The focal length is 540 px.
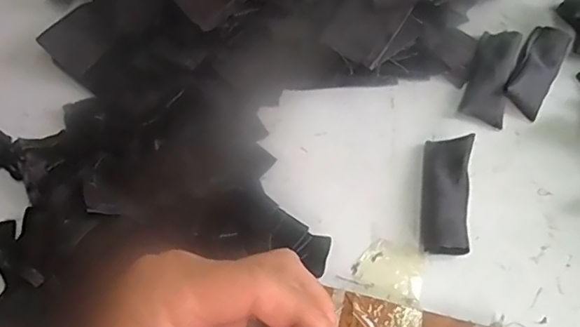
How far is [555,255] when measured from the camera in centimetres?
45.1

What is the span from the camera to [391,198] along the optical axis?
0.474 meters

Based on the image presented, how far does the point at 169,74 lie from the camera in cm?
49.0

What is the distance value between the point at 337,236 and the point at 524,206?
167 mm

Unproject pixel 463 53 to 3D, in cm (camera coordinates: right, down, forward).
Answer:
(17.3, -10.9, 53.7)

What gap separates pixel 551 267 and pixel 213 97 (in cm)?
32.5

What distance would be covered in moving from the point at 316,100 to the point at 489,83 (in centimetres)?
16.2

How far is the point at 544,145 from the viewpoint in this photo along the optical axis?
1.638 ft

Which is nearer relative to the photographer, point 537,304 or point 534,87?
point 537,304

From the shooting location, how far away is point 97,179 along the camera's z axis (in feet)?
1.447

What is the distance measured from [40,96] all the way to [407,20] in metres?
0.351

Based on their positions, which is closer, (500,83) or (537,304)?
(537,304)

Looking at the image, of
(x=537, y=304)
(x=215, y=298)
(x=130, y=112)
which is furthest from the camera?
(x=130, y=112)

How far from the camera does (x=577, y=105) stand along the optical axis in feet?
1.701

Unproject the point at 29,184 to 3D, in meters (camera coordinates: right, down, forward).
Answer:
(-0.223, 0.018, 0.461)

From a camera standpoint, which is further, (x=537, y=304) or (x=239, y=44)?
(x=239, y=44)

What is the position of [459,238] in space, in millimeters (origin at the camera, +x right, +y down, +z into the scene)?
(139, 61, 440)

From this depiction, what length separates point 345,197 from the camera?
1.554ft

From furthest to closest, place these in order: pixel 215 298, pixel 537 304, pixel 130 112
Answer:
1. pixel 130 112
2. pixel 537 304
3. pixel 215 298

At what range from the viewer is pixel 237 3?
1.573ft

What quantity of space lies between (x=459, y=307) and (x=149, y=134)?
29.6 cm

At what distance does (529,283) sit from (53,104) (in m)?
0.455

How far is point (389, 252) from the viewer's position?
0.451m
